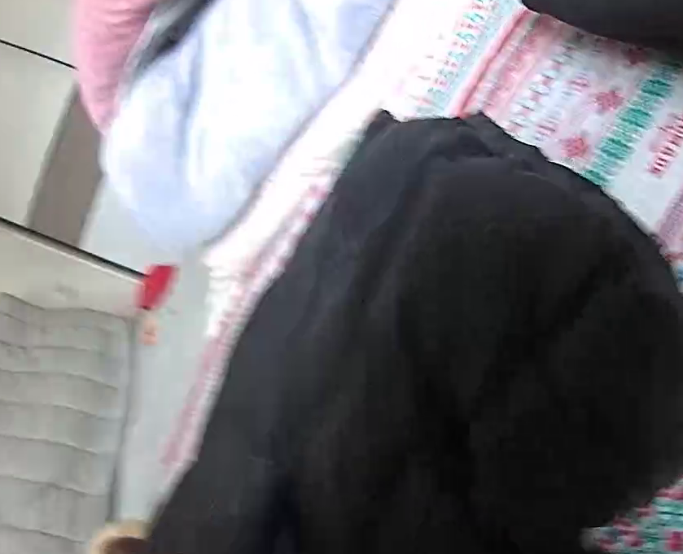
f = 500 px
1. How far away does point (177, 294) sit from the point where this was shot in inches? Tell me briefly.
Point (177, 294) sits 50.6in from the camera.
2. Compute the depth of point (94, 178) in camera coordinates. Use inches. Tell me briefly.
From the lens, point (94, 178) is about 81.8in away.
3. From the camera, how far is point (63, 115) in inches? Tell me briefly.
By my estimate, point (63, 115) is 75.8in from the camera.
